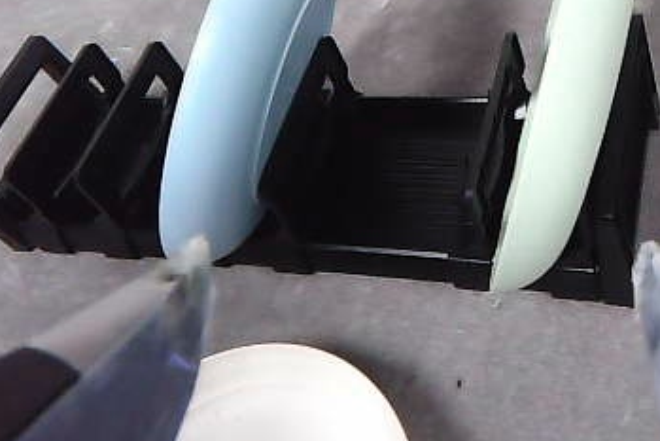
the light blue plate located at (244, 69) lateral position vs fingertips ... 0.075 meters to the left
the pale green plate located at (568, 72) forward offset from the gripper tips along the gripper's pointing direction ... 0.155 meters
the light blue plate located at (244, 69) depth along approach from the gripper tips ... 0.221 meters
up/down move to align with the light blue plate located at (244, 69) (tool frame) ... 0.042 meters down
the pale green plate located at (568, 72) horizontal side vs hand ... right
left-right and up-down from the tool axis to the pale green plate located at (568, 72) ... 0.048 meters to the right / 0.021 meters down
